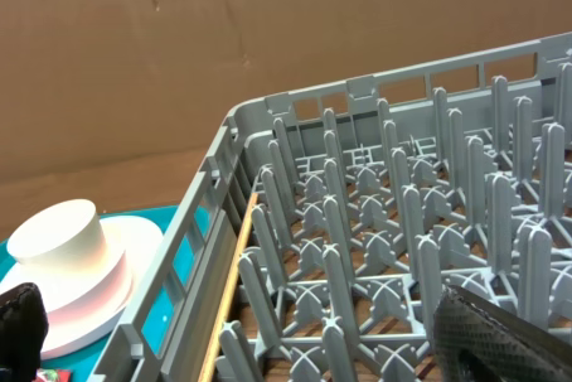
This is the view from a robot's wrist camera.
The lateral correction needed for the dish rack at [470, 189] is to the right.
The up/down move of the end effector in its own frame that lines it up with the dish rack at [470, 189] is 3in down.
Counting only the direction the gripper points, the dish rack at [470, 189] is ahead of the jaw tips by 8in.
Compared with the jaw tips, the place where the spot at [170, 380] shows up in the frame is lower.
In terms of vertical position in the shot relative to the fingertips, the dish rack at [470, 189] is further up.
